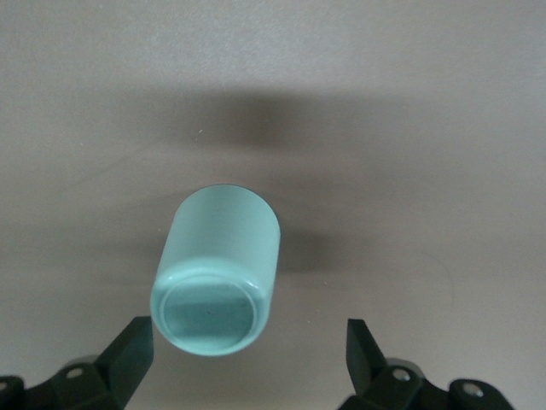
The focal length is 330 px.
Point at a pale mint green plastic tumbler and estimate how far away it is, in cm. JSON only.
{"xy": [215, 279], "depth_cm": 14.7}
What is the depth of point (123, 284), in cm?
23.9
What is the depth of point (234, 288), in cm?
14.8
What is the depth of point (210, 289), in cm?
14.8
